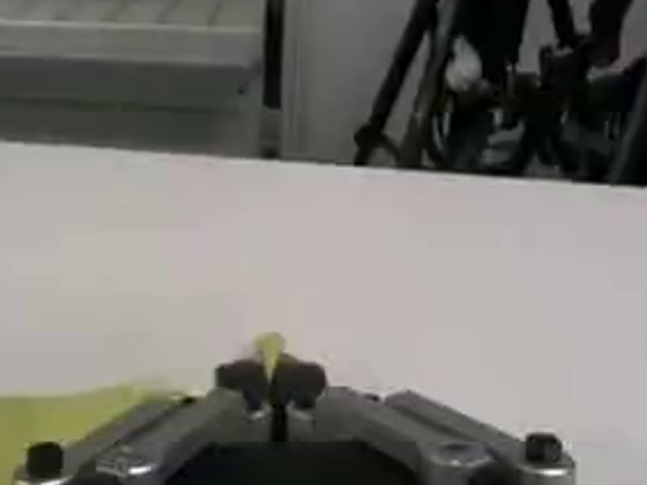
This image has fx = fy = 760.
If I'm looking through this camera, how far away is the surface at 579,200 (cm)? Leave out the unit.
35
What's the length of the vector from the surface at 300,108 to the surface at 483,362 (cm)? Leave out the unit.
109
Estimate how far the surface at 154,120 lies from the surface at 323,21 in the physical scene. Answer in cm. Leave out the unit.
33
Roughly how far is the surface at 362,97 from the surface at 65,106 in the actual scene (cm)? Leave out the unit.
50
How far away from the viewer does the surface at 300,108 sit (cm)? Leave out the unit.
130
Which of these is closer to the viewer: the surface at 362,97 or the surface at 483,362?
surface at 483,362
